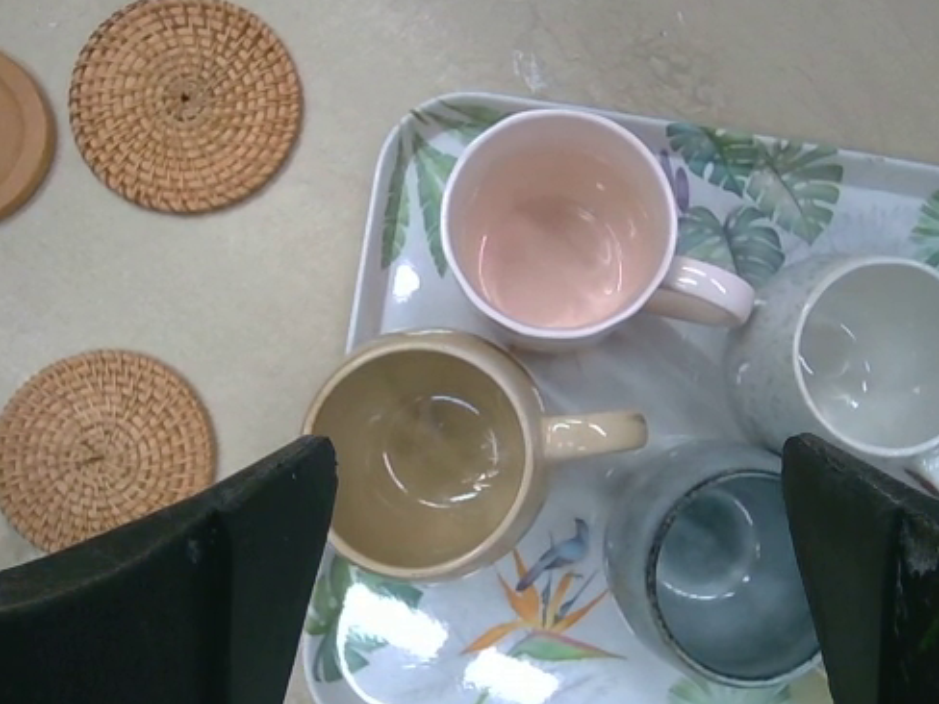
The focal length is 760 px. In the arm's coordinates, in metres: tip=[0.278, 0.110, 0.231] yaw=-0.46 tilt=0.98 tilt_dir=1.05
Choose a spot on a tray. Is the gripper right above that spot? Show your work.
Tray: at (470, 670)
Spot straight below the gripper: (533, 441)
Error right in the picture ≈ -0.026 m
Error up in the picture ≈ -0.109 m
Picture right, in the arm's axes = (cos(yaw), sin(yaw)) = (cos(-0.46), sin(-0.46)) = (0.896, -0.444)
Picture up, in the arm's axes = (-sin(yaw), cos(yaw)) = (0.444, 0.896)
Move = error right × picture right + error up × picture up = -0.026 × (0.896, -0.444) + (-0.109) × (0.444, 0.896) = (-0.072, -0.086) m
Goal = tip + move = (0.278, 0.110) + (-0.072, -0.086) = (0.206, 0.024) m
Length of the move = √((-0.072)² + (-0.086)²) = 0.112 m
Lined up (within 0.02 m)? 0.112 ≥ 0.02, so no
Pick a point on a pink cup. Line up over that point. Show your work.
Pink cup: at (560, 214)
Spot straight below the gripper: (533, 441)
Error right in the picture ≈ 0.016 m
Error up in the picture ≈ 0.105 m
Picture right, in the arm's axes = (cos(yaw), sin(yaw)) = (cos(-0.46), sin(-0.46)) = (0.896, -0.444)
Picture up, in the arm's axes = (-sin(yaw), cos(yaw)) = (0.444, 0.896)
Move = error right × picture right + error up × picture up = 0.016 × (0.896, -0.444) + 0.105 × (0.444, 0.896) = (0.061, 0.087) m
Goal = tip + move = (0.278, 0.110) + (0.061, 0.087) = (0.339, 0.197) m
Length of the move = √(0.061² + 0.087²) = 0.106 m
Lined up before moving (within 0.02 m)? 0.106 ≥ 0.02, so no
